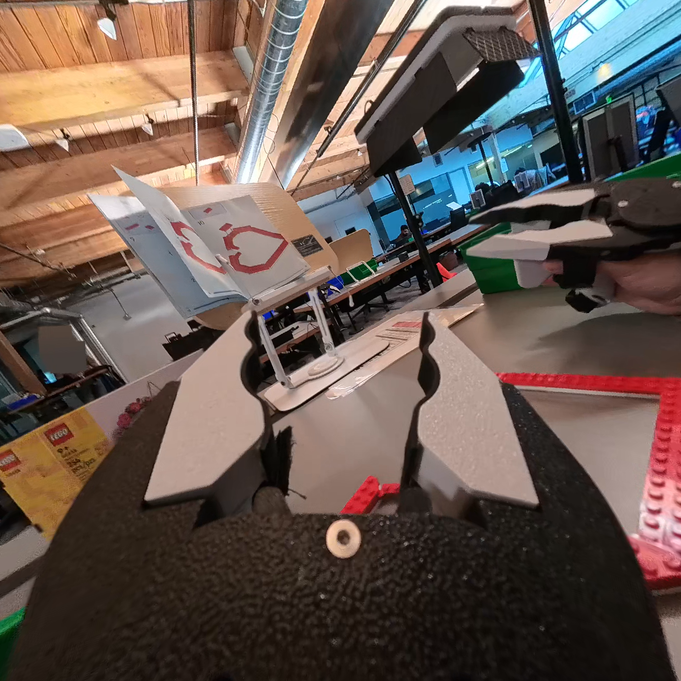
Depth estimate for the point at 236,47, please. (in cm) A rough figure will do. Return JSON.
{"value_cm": 302}

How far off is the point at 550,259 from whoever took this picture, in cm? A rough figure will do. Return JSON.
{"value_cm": 25}

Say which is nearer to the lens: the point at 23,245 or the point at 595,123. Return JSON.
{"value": "point at 595,123"}

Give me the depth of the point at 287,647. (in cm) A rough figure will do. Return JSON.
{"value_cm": 4}

